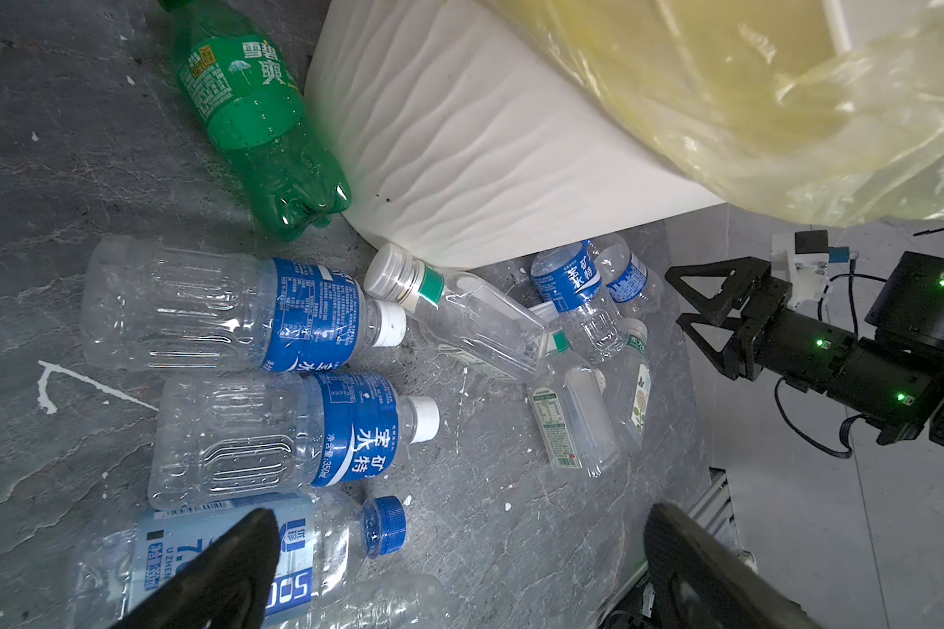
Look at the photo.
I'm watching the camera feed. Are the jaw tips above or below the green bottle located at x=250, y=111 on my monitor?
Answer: Below
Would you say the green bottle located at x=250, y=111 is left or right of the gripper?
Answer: Left
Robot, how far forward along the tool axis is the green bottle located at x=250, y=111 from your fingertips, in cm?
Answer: 17.9 centimeters
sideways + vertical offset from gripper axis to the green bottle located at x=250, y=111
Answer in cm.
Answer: 11.7 centimeters to the left; 8.8 centimeters up
